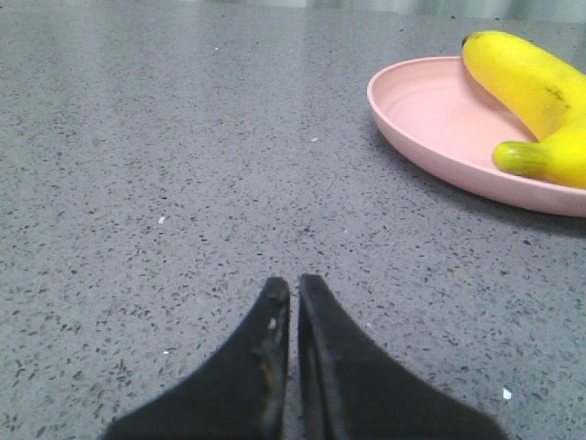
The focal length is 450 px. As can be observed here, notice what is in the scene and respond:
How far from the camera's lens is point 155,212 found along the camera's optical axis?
0.22 meters

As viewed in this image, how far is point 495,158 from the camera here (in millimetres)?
214

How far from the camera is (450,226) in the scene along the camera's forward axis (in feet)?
0.74

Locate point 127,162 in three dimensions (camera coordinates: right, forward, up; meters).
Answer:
(-0.093, 0.255, 0.022)

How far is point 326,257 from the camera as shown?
0.20 meters

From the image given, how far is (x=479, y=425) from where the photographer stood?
0.172ft

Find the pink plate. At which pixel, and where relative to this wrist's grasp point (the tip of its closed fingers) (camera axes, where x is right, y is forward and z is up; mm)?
[430,115], offset (100, 211, 95)

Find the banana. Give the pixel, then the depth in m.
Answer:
(536, 92), 0.285 m

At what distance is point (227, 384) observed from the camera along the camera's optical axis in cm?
6.5

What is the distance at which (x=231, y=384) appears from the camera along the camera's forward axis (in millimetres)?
65

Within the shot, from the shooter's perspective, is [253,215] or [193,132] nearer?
[253,215]

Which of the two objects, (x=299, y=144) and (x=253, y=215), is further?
(x=299, y=144)

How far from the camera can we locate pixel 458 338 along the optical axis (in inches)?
6.64

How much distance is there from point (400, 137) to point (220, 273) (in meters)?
0.12

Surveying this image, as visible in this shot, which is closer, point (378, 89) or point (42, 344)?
point (42, 344)

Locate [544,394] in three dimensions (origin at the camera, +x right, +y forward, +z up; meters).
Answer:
(0.083, 0.152, -0.064)

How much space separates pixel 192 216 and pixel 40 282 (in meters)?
0.07

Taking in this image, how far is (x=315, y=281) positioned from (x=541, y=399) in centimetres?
9.8

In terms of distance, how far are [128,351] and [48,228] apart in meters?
0.08
